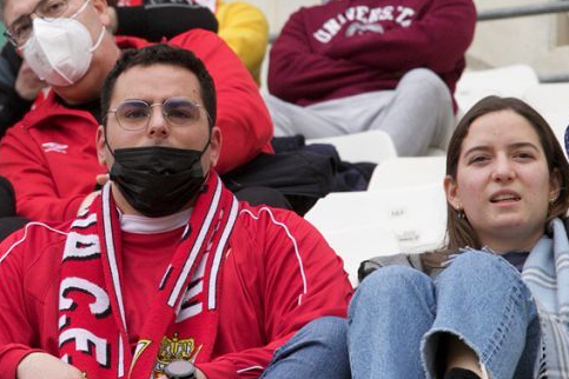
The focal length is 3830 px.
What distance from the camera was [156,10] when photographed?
913cm

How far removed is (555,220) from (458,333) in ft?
4.23

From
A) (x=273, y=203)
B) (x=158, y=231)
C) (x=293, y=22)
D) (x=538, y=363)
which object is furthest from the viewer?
(x=293, y=22)

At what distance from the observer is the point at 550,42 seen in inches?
522

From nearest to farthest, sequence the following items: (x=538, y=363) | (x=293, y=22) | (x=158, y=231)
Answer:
(x=538, y=363) → (x=158, y=231) → (x=293, y=22)

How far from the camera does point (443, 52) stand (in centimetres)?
1037

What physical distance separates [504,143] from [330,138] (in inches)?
137

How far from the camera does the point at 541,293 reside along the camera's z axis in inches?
245

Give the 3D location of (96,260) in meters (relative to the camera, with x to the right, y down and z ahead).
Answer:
(-0.31, 0.12, 6.25)

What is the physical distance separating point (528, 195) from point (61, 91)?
2.18 meters

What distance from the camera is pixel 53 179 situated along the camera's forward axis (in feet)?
27.5

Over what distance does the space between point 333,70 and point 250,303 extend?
4426mm

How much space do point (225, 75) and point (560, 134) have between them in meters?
1.26

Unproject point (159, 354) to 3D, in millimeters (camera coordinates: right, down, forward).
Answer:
(-198, 262, 6062)

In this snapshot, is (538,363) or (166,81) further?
(166,81)

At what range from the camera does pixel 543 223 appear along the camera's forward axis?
6.54 meters

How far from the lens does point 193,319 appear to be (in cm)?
612

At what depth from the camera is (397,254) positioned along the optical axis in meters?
6.41

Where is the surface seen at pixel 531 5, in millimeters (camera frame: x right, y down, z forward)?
(747, -557, 11570)

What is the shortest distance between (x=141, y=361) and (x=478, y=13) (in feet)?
18.6

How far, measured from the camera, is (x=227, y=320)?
6.12m

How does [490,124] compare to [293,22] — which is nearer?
[490,124]

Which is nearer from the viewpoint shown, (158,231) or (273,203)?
(158,231)
